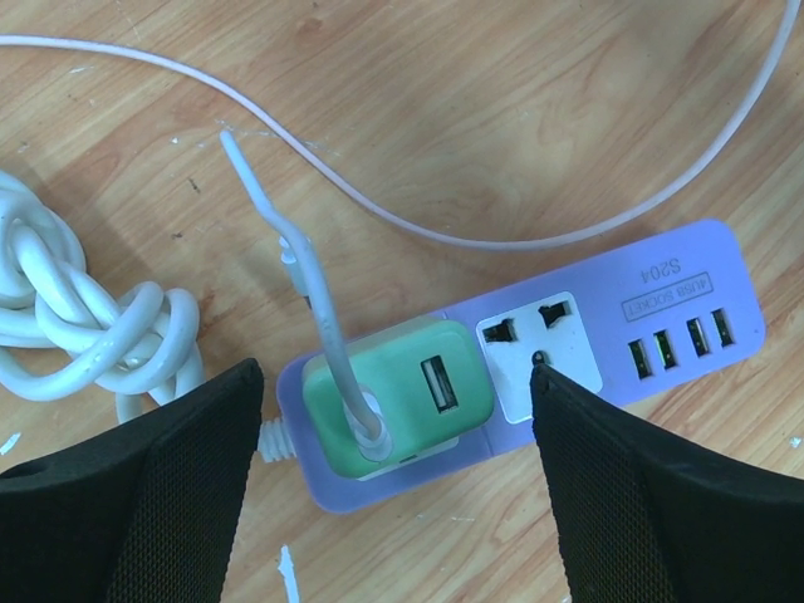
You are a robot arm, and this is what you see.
the plug near (418, 361) offset from gripper (L/R) (cm):
0.6 to the right
distance from camera to the plug near (418, 361) (cm):
11.9
